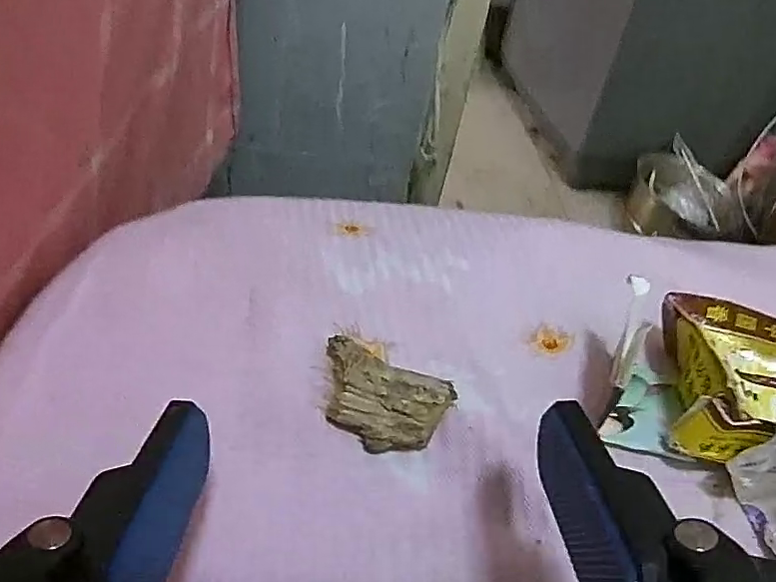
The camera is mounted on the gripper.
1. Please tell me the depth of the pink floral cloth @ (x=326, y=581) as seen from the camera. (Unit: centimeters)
11.5 centimetres.
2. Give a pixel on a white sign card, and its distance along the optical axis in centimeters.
Can't see any white sign card.
